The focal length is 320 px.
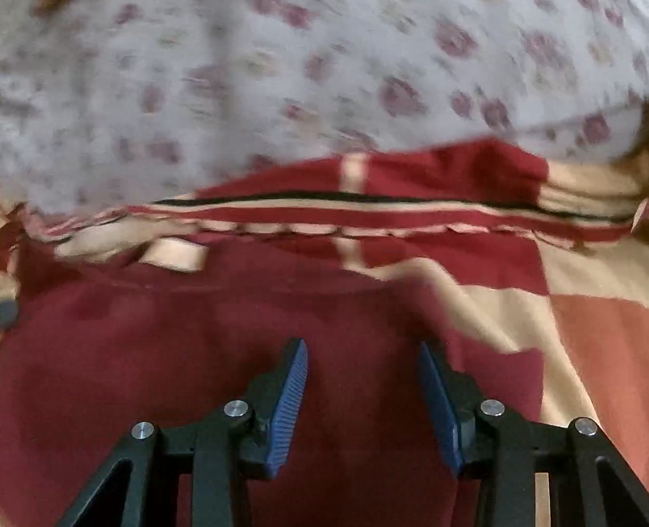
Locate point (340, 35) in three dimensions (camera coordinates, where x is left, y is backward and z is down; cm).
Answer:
(-0.7, -18.5, -16.0)

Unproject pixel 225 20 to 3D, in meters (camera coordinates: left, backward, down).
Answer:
(0.084, -0.194, -0.191)

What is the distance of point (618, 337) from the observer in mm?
121

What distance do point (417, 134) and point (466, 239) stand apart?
78 millimetres

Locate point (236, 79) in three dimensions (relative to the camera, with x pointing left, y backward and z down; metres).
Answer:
(0.070, -0.212, -0.140)

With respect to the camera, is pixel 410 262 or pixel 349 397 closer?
pixel 349 397

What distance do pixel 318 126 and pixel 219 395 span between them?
181 mm

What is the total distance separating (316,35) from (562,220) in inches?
8.55

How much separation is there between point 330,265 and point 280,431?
0.399 ft

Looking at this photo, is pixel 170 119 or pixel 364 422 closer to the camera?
pixel 364 422

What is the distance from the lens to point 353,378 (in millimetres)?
120

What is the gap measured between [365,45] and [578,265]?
20.6 centimetres

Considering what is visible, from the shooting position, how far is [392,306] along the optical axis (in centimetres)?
13.4

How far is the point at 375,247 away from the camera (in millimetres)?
200

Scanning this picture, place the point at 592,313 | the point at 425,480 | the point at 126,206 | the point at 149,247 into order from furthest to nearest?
1. the point at 126,206
2. the point at 149,247
3. the point at 592,313
4. the point at 425,480

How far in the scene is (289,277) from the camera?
18.3cm

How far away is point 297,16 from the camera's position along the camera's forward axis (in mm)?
184

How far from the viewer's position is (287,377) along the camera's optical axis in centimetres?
9.6

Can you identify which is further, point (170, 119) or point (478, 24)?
point (170, 119)

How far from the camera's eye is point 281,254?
20.1 centimetres

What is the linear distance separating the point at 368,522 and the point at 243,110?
0.846 ft

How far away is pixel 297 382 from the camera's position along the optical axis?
10.3cm

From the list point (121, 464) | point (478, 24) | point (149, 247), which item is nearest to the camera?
point (121, 464)
